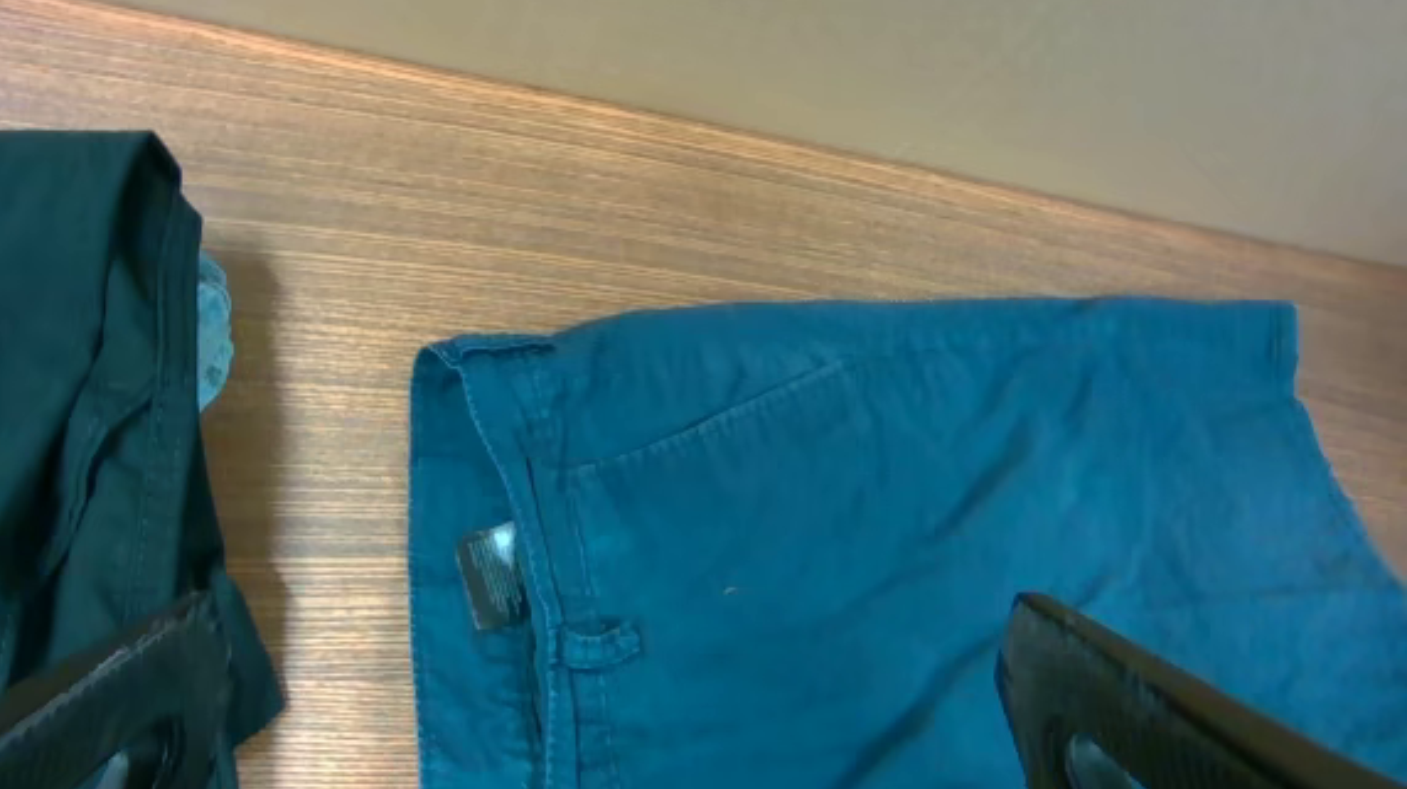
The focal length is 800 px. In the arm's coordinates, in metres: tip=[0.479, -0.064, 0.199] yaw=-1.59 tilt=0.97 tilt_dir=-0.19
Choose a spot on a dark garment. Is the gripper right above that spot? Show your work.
Dark garment: at (25, 532)
Going straight down, the gripper lands at: (465, 721)
Error right in the picture ≈ -0.129 m
Error up in the picture ≈ 0.042 m
Picture right, in the arm's axes = (cos(yaw), sin(yaw)) = (cos(-1.59), sin(-1.59)) = (-0.019, -1.000)
Picture up, in the arm's axes = (-sin(yaw), cos(yaw)) = (1.000, -0.019)
Move = error right * picture right + error up * picture up = -0.129 * (-0.019, -1.000) + 0.042 * (1.000, -0.019) = (0.044, 0.128) m
Goal = tip + move = (0.479, -0.064) + (0.044, 0.128) = (0.523, 0.064) m
Length of the move = sqrt(0.044^2 + 0.128^2) = 0.135 m
Lined up (within 0.02 m)? 0.135 >= 0.02, so no
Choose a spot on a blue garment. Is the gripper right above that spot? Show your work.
Blue garment: at (793, 480)
Going straight down, the gripper lands at: (465, 721)
Error right in the picture ≈ 0.130 m
Error up in the picture ≈ 0.098 m
Picture right, in the arm's axes = (cos(yaw), sin(yaw)) = (cos(-1.59), sin(-1.59)) = (-0.019, -1.000)
Picture up, in the arm's axes = (-sin(yaw), cos(yaw)) = (1.000, -0.019)
Move = error right * picture right + error up * picture up = 0.130 * (-0.019, -1.000) + 0.098 * (1.000, -0.019) = (0.096, -0.132) m
Goal = tip + move = (0.479, -0.064) + (0.096, -0.132) = (0.575, -0.196) m
Length of the move = sqrt(0.096^2 + (-0.132)^2) = 0.163 m
Lined up (within 0.02 m)? 0.163 >= 0.02, so no
